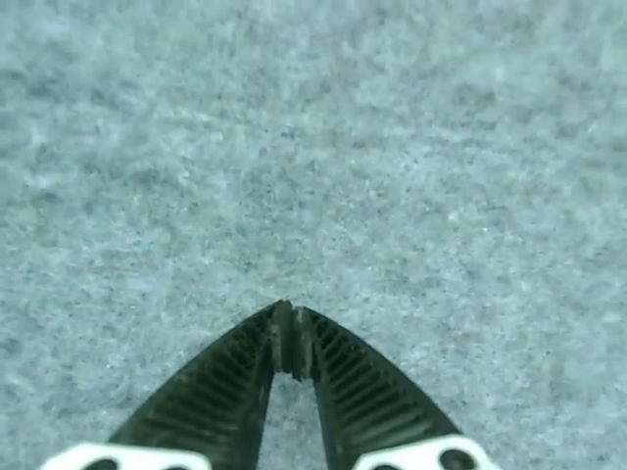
Query: What depth would a depth sensor at the camera report for the spot at pixel 544,52? (Unit: mm)
Result: Around 123 millimetres.
Query: What depth would a depth sensor at the camera report for the spot at pixel 561,303? (Unit: mm)
Result: Around 135 millimetres.
Query: What depth would a depth sensor at the camera report for the spot at pixel 446,82? (Unit: mm)
Result: Around 125 millimetres.
Query: What depth would a depth sensor at the camera report for the spot at pixel 433,114? (Unit: mm)
Result: Around 126 millimetres.
